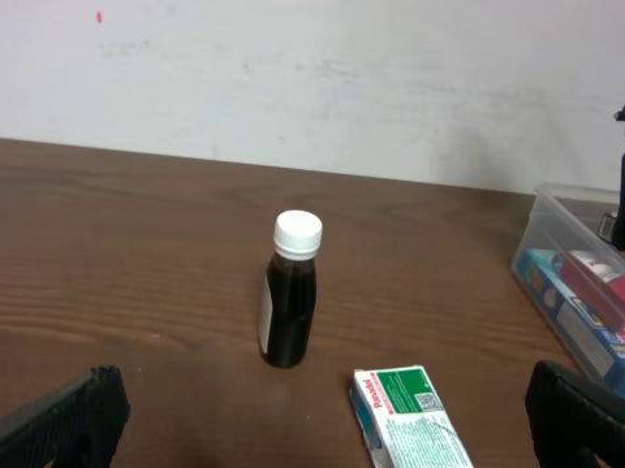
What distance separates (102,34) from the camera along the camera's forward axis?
520mm

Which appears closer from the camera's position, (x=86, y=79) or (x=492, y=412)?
(x=492, y=412)

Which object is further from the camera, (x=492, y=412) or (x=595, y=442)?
(x=492, y=412)

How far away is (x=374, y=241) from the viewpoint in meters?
0.483

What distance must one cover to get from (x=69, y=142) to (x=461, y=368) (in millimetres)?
573

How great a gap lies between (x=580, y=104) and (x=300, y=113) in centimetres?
39.7

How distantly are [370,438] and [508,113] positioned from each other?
0.510 metres

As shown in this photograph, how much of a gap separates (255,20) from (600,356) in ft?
1.659

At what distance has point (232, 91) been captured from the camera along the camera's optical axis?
0.562 meters

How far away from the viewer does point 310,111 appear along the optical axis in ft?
1.903

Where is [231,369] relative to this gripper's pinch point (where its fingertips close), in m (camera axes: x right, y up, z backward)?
(-0.058, -0.063, -0.207)

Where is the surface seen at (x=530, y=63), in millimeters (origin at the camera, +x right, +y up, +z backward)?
(291, 229, -559)

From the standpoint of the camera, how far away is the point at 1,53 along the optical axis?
52.6 cm

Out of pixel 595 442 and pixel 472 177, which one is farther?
pixel 472 177

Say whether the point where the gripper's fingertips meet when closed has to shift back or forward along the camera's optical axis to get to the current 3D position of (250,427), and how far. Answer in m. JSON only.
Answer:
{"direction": "forward", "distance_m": 0.172}

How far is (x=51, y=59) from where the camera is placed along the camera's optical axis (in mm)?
531

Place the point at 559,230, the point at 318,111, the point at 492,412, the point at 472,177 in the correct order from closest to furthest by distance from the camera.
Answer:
the point at 492,412 → the point at 559,230 → the point at 318,111 → the point at 472,177

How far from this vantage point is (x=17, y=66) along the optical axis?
1.752 ft

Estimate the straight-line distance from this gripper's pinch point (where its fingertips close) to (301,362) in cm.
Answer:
23.2

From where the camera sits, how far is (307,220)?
26.8 cm

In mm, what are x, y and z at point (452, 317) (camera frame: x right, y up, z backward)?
(128, -77, -386)

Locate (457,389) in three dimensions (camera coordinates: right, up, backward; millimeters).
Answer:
(109, -117, -316)

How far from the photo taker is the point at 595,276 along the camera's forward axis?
354mm

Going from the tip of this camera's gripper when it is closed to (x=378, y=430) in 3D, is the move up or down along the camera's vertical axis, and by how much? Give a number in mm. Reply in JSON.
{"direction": "down", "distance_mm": 81}

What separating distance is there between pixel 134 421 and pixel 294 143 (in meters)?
0.431

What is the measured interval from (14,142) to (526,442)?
2.224 feet

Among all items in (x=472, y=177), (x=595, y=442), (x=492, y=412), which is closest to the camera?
(x=595, y=442)
